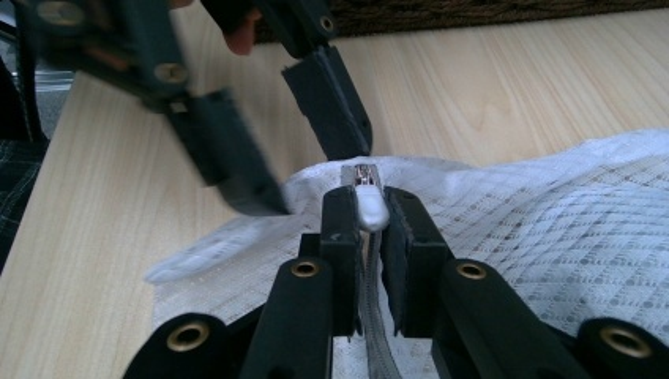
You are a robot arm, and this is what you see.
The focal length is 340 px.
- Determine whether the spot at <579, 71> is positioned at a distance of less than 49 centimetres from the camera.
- Yes.
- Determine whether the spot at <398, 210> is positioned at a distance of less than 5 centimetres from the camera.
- No.
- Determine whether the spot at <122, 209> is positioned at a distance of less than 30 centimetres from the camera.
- Yes.
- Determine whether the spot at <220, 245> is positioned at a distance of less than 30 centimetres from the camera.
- Yes.
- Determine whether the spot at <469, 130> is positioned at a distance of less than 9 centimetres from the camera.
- No.
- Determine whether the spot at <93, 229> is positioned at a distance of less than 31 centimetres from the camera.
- Yes.
